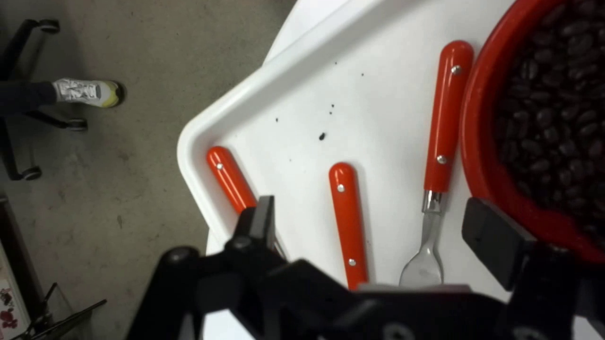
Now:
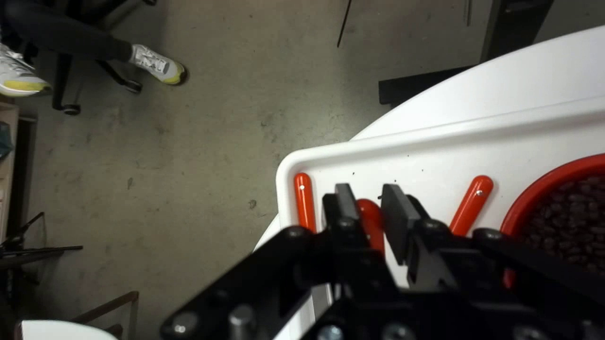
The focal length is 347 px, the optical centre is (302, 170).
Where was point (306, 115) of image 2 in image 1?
hidden
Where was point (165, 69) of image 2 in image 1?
[97, 93]
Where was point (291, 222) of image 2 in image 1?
[221, 219]
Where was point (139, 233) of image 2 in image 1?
[151, 265]
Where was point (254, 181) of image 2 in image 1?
hidden
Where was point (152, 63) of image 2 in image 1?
[81, 92]
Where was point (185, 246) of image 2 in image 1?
hidden
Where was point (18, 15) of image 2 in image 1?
out of view
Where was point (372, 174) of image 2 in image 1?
[300, 109]
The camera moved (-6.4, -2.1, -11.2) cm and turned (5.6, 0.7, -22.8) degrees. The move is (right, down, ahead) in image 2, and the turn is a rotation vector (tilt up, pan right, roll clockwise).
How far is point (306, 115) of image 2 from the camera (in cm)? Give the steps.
Match in image 1: hidden, so can't triangulate
Depth ≈ 121.7 cm
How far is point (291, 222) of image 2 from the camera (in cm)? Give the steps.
Match in image 1: (221, 219)
Lens distortion: small
With the camera's turn undone = (221, 219) rotated by (-5.6, -0.7, 22.8) degrees = (196, 216)
Shift in x = 196 - 291 = -95 px
Pixels from centre = 196 - 302 = -106 px
Depth = (focal length · move right - pixels from centre · move ahead) / shift = (347 · (-6.4) - (-106) · (-11.2)) / (-95) = (-2220.8 - 1187.2) / (-95) = -3408 / (-95) = 35.9 cm
